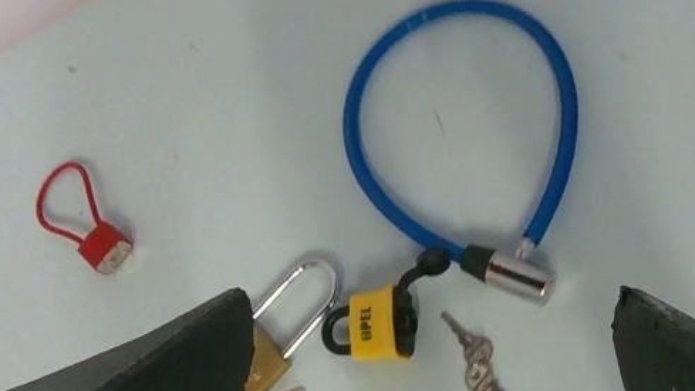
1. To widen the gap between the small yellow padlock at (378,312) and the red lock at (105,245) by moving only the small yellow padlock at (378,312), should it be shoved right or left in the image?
Right
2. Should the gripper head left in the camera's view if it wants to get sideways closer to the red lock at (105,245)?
Yes
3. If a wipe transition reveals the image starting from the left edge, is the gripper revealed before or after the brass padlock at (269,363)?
After
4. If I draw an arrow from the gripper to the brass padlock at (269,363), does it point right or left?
Left
